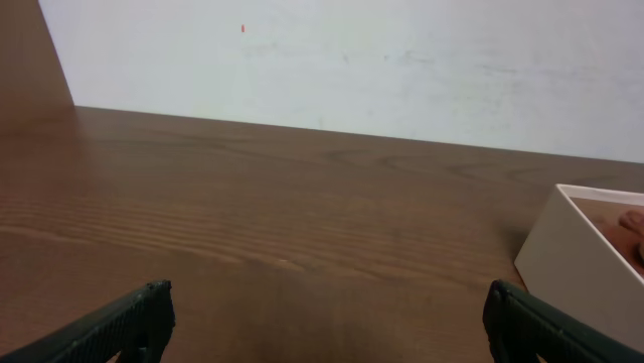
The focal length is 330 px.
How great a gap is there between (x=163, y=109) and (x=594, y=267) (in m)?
0.670

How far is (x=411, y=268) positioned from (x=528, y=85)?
401mm

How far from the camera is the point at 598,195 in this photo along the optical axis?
11.44 inches

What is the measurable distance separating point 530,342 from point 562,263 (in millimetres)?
246

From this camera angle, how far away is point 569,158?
0.590 m

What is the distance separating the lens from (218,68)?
1.877 ft

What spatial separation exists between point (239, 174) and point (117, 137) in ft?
0.800

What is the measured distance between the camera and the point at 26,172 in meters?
0.432

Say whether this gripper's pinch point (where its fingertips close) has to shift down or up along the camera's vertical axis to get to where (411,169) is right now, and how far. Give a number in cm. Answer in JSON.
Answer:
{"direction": "up", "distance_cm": 5.3}

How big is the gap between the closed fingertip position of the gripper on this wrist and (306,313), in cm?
20.3

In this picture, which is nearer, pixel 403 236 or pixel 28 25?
pixel 403 236

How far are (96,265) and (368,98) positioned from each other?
455 millimetres

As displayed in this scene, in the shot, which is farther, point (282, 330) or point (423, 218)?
point (423, 218)

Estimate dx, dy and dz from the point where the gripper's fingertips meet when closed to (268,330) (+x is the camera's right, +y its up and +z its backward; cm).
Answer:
(-4.5, -8.7, -17.0)

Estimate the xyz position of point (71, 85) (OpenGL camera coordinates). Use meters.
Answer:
(-0.484, 0.185, -0.619)

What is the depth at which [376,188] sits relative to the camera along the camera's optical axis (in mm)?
459

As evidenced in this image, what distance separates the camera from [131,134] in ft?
1.803

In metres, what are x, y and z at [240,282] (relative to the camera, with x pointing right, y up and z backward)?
(-0.078, -0.094, -0.304)

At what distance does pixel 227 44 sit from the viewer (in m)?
0.549

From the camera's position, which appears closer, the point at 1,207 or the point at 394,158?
the point at 1,207

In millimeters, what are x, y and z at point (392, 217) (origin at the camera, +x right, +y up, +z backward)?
(85, -43, -405)

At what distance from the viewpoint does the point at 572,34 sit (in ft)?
1.603

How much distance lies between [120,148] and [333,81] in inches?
14.17

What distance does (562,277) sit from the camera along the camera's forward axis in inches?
10.57

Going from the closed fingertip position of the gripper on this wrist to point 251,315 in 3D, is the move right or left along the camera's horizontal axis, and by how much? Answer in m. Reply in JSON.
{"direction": "left", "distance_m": 0.061}

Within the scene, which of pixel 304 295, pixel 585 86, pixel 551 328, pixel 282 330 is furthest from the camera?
pixel 585 86

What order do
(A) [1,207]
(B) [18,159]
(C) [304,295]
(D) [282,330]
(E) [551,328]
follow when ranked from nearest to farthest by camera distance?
(E) [551,328] → (D) [282,330] → (C) [304,295] → (A) [1,207] → (B) [18,159]
